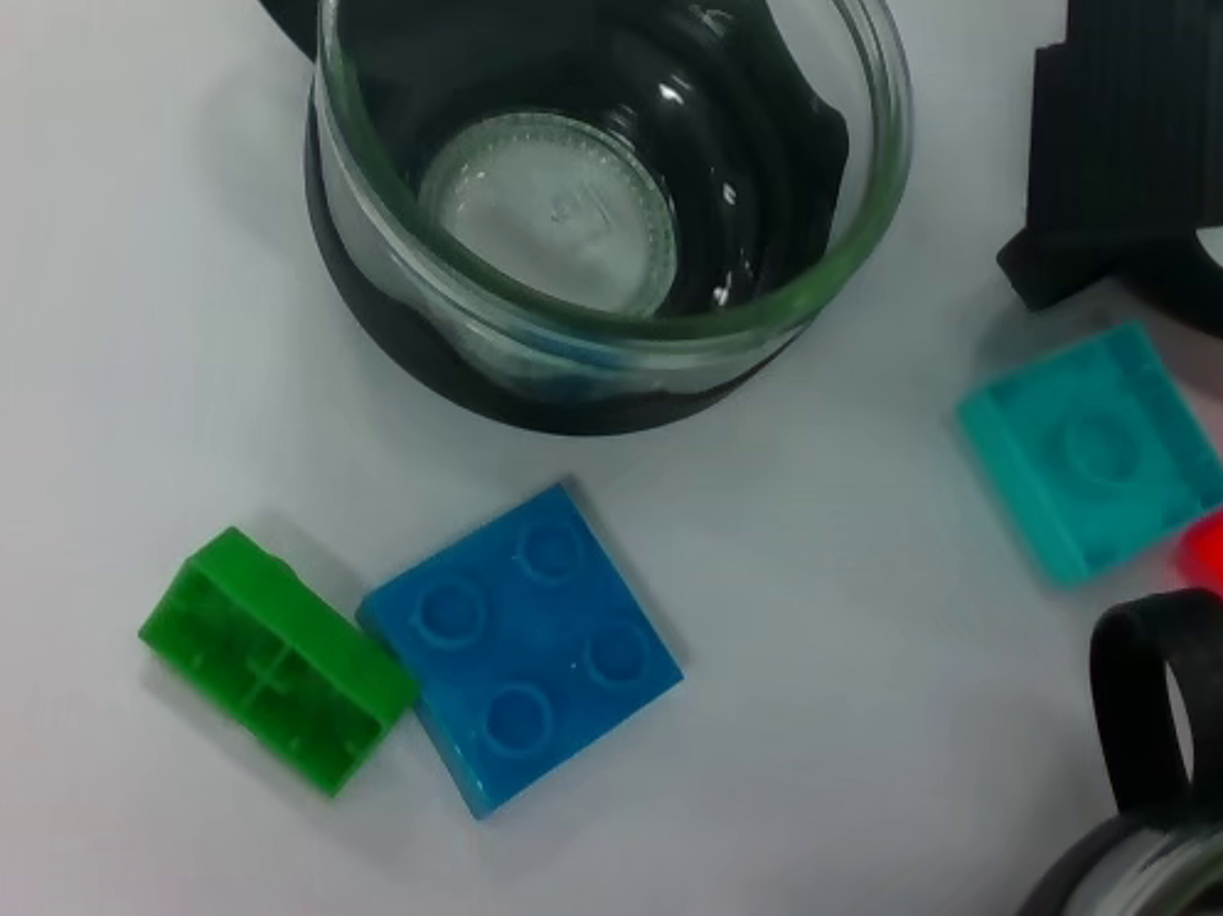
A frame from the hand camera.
Q: How far does the camera sit from the green block?
A: About 18.3 cm
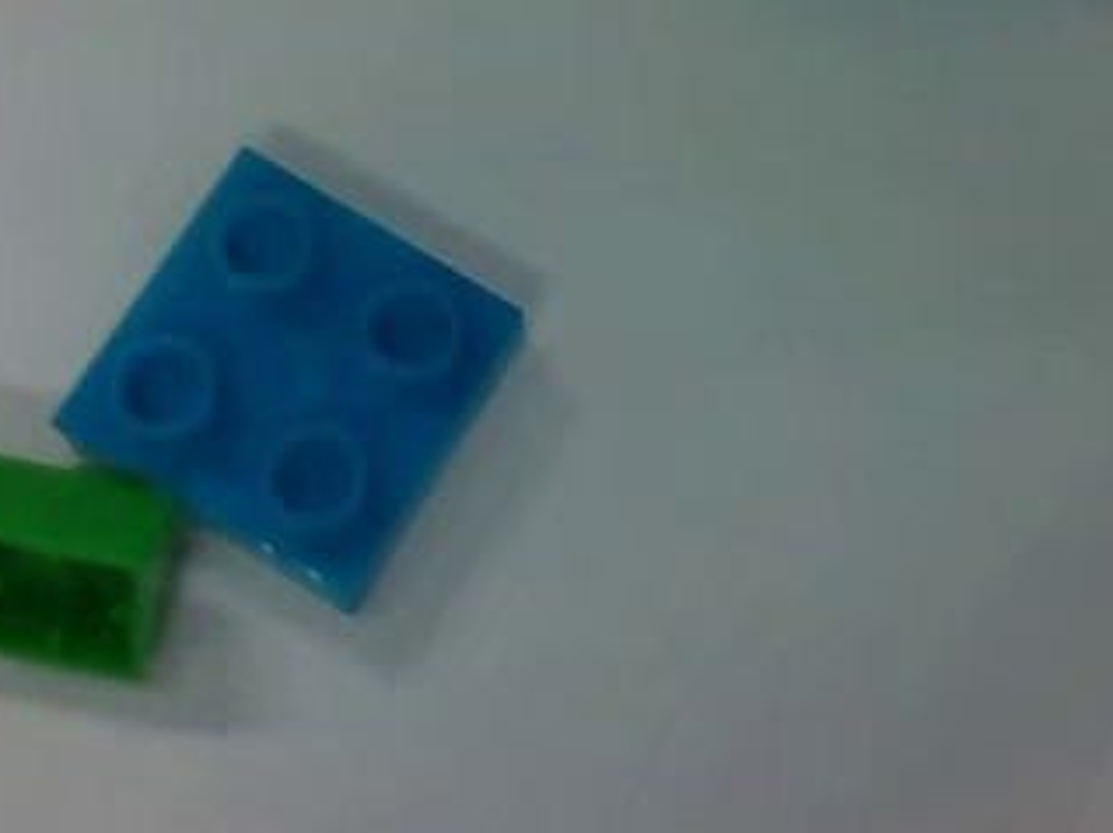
Q: How far does the camera sit from the blue block near x=299, y=372?
A: About 18.9 cm
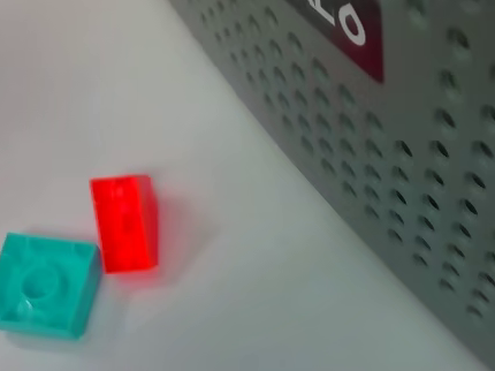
Q: How far does the camera sit from the red block?
A: About 22.7 cm
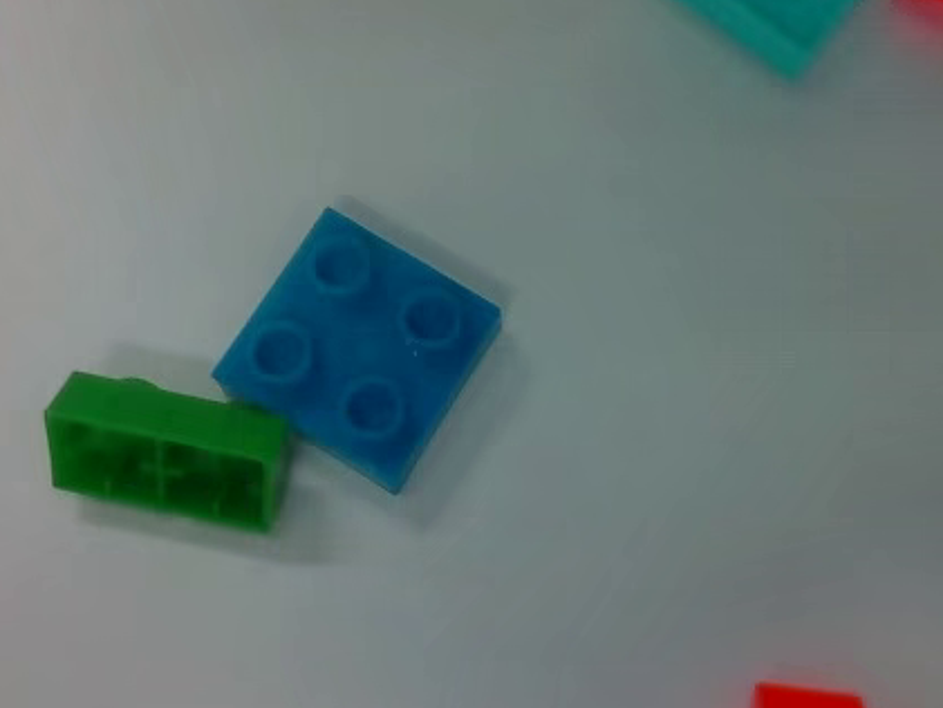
Q: How far does the camera sit from the blue block near x=359, y=348?
A: About 19.6 cm
